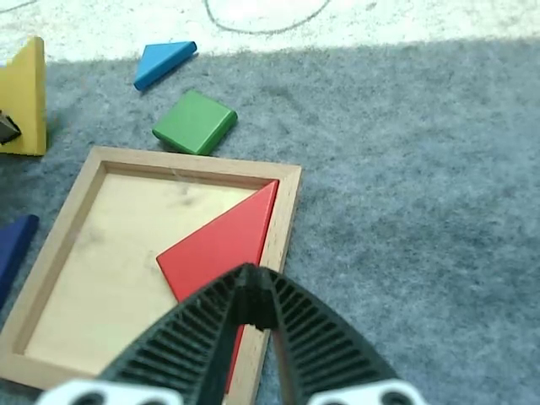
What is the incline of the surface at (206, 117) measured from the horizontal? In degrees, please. 0
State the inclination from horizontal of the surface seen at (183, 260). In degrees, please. 2
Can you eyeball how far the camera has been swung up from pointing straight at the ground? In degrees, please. 30
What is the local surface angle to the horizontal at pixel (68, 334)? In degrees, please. 1
